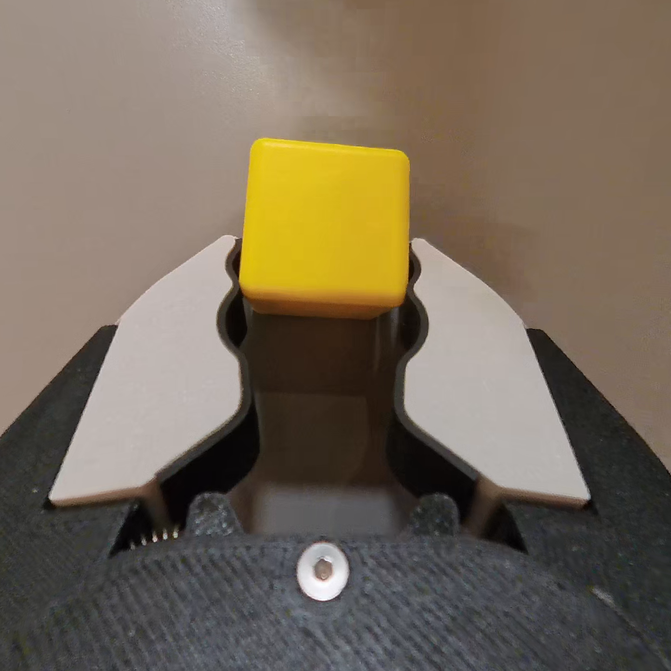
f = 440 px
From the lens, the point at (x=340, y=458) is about 6 in away.
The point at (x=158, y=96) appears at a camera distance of 6 in.
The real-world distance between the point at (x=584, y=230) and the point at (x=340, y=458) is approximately 5 in.
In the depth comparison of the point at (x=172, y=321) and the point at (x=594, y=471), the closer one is the point at (x=594, y=471).
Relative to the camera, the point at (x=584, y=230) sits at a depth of 6 in.
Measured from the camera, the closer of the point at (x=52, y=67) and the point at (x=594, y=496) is the point at (x=594, y=496).
